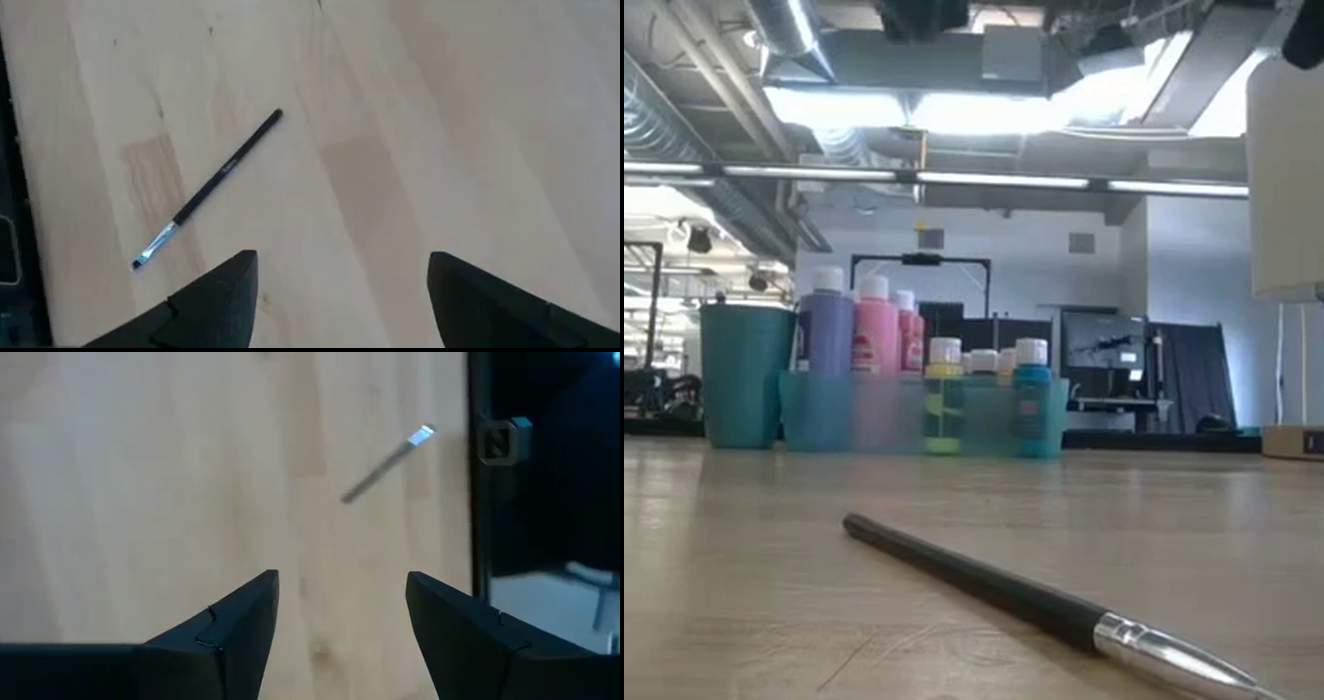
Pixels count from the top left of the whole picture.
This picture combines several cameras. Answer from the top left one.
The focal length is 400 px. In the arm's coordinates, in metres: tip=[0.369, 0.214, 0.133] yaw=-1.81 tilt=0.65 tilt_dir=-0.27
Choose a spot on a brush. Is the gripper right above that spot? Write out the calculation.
Brush: at (208, 188)
Where the gripper would land: (321, 297)
Offset right in the picture ≈ -0.075 m
Offset up in the picture ≈ 0.069 m
Picture right, in the arm's axes = (cos(yaw), sin(yaw)) = (cos(-1.81), sin(-1.81)) = (-0.237, -0.972)
Picture up, in the arm's axes = (-sin(yaw), cos(yaw)) = (0.972, -0.237)
Move = offset right × picture right + offset up × picture up = -0.075 × (-0.237, -0.972) + 0.069 × (0.972, -0.237) = (0.085, 0.057) m
Target = tip + move = (0.369, 0.214) + (0.085, 0.057) = (0.454, 0.271) m
Length of the move = √(0.085² + 0.057²) = 0.102 m
Lined up (within 0.02 m)? 0.102 ≥ 0.02, so no
